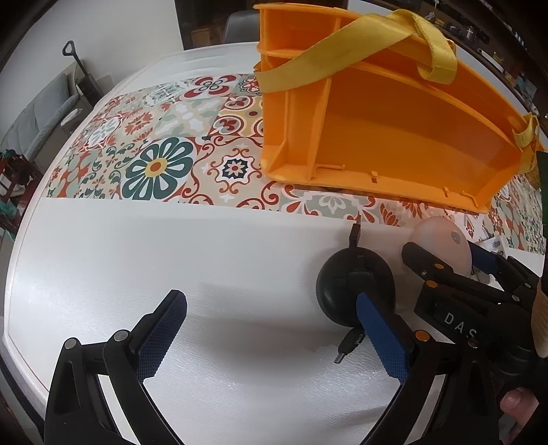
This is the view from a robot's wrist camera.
Quick one: depth of the white bench at <206, 257>?
1. 0.156 metres 2. 0.337 metres
Answer: 1
How much more distant from the viewpoint is the runner at <154, 144> than the spot at pixel <319, 62>?
1. 0.297 metres 2. 0.205 metres 3. 0.141 metres
Answer: 3
What distance separates the spot at pixel <142, 91> from the camera?
1. 0.308 metres 2. 0.675 metres 3. 1.481 metres 4. 0.141 metres
Answer: 1
Check the photo: how much farther is the spot at pixel <228, 274> than the spot at pixel <347, 76>?
1. 0.024 metres 2. 0.100 metres 3. 0.063 metres 4. 0.039 metres
Answer: 3
What's the range from the camera to the spot at pixel <372, 293>?
1. 0.052 metres 2. 0.101 metres
Answer: 2
What's the depth to the spot at pixel <227, 221>?
1. 0.463 metres 2. 0.169 metres 3. 0.766 metres 4. 0.280 metres
Answer: 2
